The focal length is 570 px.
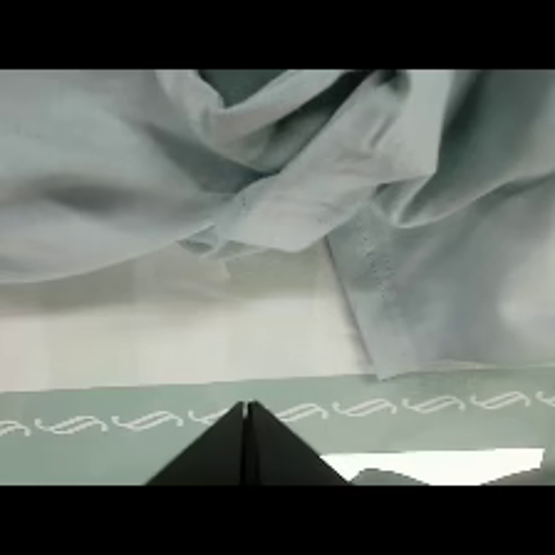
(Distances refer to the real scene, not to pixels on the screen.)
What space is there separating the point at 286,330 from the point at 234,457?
140mm

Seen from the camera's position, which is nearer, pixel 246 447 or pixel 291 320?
pixel 246 447

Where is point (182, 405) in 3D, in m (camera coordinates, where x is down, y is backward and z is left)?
(0.049, -0.288, 0.030)

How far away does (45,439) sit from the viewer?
0.29m

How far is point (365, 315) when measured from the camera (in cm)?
28.4

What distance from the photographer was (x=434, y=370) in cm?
29.6

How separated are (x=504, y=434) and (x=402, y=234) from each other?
0.444 feet

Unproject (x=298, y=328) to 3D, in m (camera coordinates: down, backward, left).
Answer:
(0.010, -0.284, -0.029)

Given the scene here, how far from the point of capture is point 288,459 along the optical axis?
0.477 ft

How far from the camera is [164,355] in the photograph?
28.0cm

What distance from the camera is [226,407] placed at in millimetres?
289

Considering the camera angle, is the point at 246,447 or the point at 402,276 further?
the point at 402,276

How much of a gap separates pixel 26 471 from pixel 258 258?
160mm

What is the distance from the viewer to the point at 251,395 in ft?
0.95

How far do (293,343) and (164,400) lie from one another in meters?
0.07

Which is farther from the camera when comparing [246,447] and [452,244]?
[452,244]

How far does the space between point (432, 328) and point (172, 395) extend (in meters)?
0.13

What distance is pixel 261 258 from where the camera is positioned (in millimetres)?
268

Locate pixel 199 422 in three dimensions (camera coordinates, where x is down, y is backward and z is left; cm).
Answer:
(5.9, -29.2, 2.1)

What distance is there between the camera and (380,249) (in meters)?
0.27

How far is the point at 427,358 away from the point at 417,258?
0.05 m
